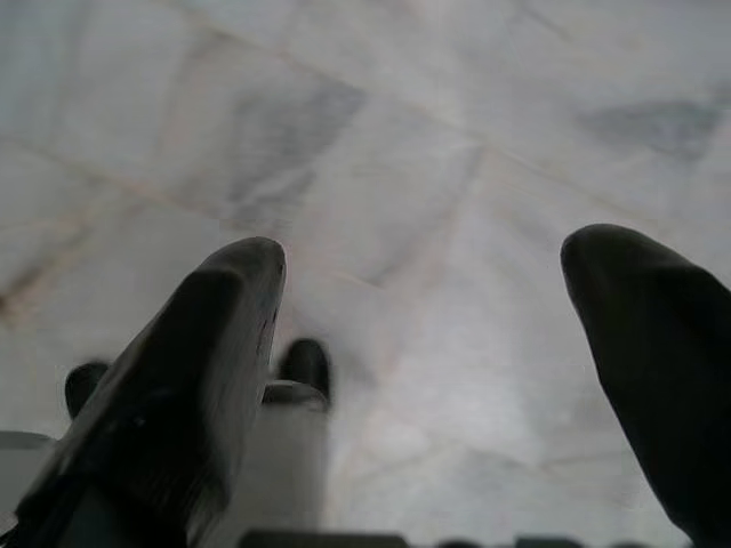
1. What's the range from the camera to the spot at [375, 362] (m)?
0.630 m
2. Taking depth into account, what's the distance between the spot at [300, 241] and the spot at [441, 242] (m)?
0.193 m
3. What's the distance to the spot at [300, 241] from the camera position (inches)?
24.9 in
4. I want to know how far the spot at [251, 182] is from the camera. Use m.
0.633 m
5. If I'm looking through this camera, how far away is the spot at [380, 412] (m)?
0.629 m
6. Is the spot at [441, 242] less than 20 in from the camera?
no
